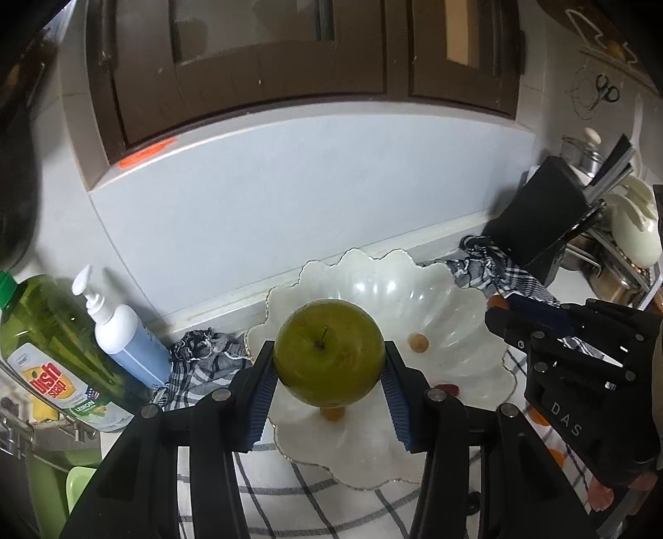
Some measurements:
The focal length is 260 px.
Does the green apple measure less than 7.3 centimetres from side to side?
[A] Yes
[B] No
[A] Yes
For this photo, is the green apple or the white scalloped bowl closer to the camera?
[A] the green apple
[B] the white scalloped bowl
[A] the green apple
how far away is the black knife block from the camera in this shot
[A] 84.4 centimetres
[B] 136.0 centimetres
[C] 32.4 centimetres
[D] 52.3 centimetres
[C] 32.4 centimetres
